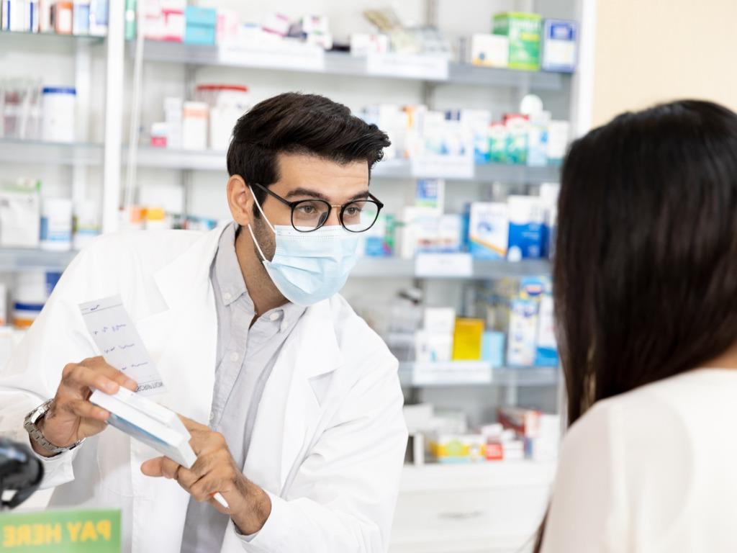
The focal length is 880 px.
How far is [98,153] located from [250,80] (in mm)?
742

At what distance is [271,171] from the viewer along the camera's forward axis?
1869mm

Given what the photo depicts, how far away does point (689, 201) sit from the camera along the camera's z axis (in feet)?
2.98

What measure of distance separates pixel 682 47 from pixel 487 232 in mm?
1268

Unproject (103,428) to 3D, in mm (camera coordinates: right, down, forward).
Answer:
(-464, 265, 1532)

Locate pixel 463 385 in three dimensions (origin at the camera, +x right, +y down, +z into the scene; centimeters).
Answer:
(42, 48, 388)

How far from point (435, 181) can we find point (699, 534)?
271cm

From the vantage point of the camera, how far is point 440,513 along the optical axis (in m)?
3.38

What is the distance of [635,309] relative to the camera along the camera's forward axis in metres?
0.95

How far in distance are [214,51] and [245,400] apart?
171 cm

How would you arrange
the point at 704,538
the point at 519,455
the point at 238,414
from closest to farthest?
the point at 704,538
the point at 238,414
the point at 519,455

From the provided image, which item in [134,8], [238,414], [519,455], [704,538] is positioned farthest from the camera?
[519,455]

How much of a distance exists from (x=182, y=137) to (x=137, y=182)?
356 millimetres

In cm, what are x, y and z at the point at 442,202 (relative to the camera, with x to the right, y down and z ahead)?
(30, -30, 357)

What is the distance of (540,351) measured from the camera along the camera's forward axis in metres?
3.63

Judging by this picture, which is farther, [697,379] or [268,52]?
[268,52]

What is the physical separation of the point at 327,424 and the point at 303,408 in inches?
2.7

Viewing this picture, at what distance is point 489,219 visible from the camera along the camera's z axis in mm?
3518

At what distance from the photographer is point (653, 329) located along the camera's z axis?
94cm

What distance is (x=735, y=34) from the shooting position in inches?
154

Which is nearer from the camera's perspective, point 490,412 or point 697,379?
point 697,379

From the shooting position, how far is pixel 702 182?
0.91 meters
